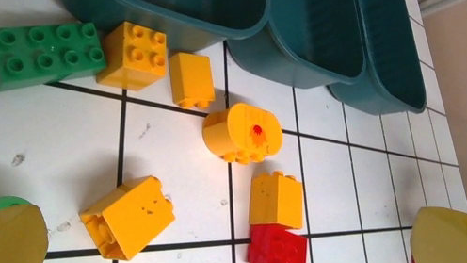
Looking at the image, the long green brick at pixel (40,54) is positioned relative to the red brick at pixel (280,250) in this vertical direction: up.
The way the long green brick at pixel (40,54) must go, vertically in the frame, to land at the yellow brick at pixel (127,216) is down.
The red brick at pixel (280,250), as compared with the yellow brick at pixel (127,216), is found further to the right in the image.
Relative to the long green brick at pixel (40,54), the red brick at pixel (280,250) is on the right in the image.
